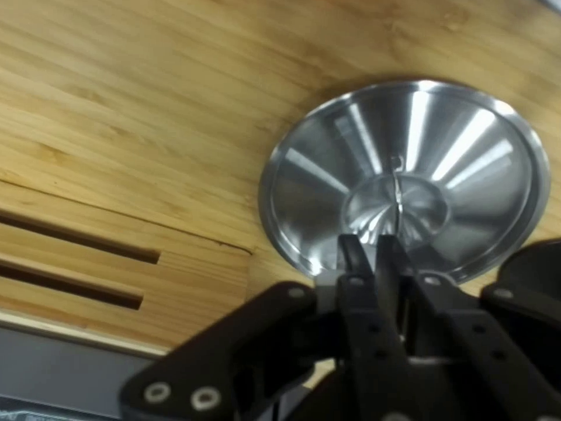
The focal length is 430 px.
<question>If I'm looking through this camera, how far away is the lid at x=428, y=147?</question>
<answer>0.167 m or so.</answer>
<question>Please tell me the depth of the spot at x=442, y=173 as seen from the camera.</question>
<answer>Roughly 0.174 m.</answer>
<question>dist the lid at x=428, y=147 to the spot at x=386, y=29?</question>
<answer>Just about 0.048 m.</answer>
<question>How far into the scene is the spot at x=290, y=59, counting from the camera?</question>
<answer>Maybe 0.156 m.</answer>
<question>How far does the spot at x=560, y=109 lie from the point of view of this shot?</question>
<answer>I'd say 0.156 m.</answer>
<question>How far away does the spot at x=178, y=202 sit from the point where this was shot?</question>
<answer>Around 0.211 m.</answer>
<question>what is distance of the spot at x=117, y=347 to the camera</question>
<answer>I'd estimate 0.173 m.</answer>
